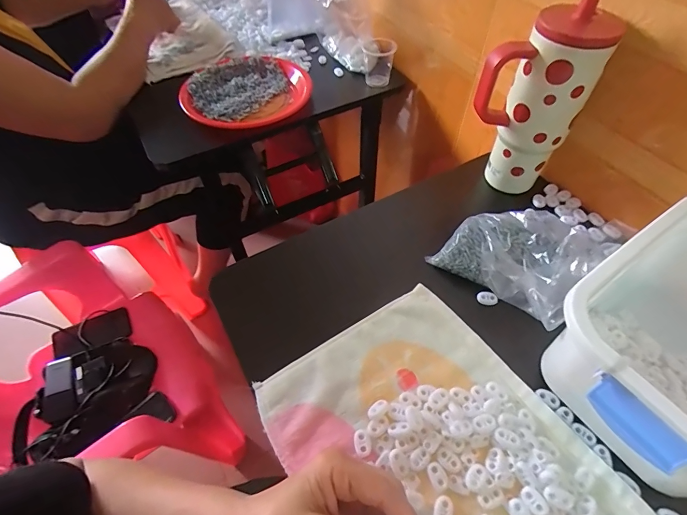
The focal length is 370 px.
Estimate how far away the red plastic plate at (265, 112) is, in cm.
70.6
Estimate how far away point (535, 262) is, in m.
0.378
